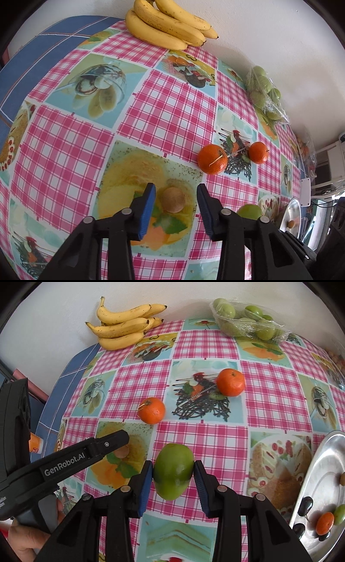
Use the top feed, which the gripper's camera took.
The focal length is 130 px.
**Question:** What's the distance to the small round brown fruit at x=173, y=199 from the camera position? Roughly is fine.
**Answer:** approx. 0.12 m

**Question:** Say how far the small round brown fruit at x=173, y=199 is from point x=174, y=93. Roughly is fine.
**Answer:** approx. 0.15 m

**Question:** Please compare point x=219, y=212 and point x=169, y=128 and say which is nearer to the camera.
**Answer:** point x=219, y=212

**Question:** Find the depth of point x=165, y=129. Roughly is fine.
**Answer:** approx. 0.16 m

